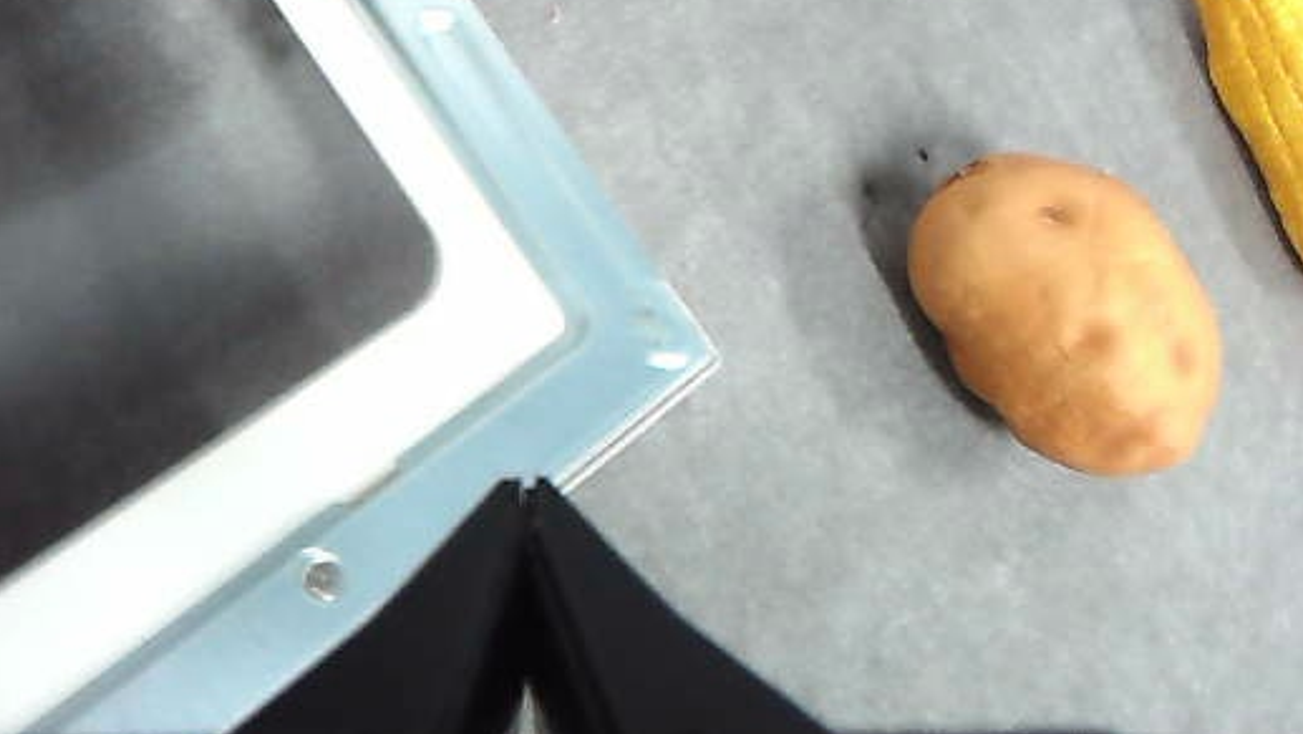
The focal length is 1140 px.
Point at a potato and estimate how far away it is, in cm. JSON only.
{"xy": [1072, 311], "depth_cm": 28.5}
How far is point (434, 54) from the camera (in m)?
0.242
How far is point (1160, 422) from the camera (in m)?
0.291
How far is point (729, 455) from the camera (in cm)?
29.4
